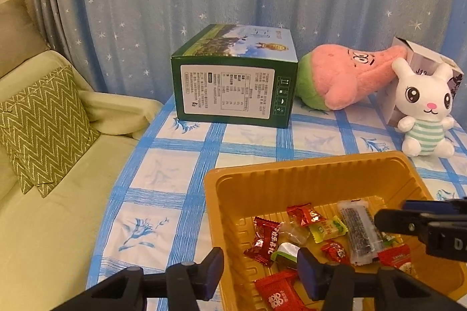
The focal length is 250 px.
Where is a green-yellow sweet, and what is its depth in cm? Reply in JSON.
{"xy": [325, 229], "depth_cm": 28.8}
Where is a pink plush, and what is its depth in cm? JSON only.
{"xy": [344, 78], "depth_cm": 40.4}
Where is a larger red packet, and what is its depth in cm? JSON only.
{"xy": [282, 295], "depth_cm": 22.5}
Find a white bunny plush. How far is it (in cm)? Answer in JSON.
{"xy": [426, 111], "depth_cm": 35.8}
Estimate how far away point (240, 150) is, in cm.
38.4
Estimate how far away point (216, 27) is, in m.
0.49
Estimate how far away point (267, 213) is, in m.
0.31
